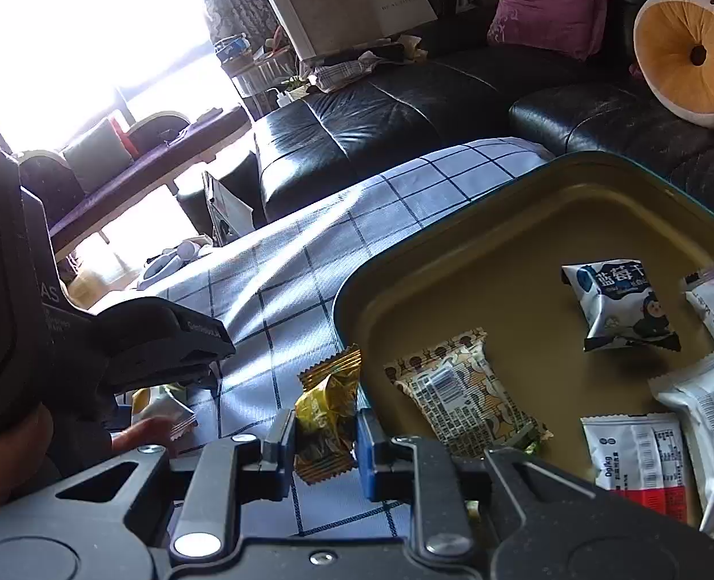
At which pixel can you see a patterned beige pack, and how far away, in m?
(465,399), 0.168 m

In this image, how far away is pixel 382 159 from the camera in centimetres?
106.5

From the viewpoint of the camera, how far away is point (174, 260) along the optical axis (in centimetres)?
76.2

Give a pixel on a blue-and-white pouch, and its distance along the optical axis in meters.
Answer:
(619, 308), 0.162 meters

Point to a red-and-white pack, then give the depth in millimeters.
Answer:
(642, 468), 127 millimeters

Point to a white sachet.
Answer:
(710, 439)

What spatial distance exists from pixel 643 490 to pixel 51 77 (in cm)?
314.1

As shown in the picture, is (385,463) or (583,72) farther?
(583,72)

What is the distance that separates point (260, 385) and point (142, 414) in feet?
0.26

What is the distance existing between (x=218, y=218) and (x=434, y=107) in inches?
26.87

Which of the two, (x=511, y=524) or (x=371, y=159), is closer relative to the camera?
(x=511, y=524)

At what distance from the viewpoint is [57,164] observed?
2127 millimetres

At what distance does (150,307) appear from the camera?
14.7 cm

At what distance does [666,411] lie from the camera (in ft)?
0.48

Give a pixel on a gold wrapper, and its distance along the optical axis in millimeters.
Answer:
(327, 411), 128 millimeters

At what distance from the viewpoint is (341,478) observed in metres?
0.18

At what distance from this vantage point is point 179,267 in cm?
77.4

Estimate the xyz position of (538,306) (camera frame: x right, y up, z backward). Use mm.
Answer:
(95, -7, -208)

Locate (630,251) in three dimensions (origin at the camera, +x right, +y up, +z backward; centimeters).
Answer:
(15.5, 2.4, -20.6)

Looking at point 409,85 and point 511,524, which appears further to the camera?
point 409,85

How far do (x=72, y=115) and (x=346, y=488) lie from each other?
301.9 cm

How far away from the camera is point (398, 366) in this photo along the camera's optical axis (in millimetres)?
199
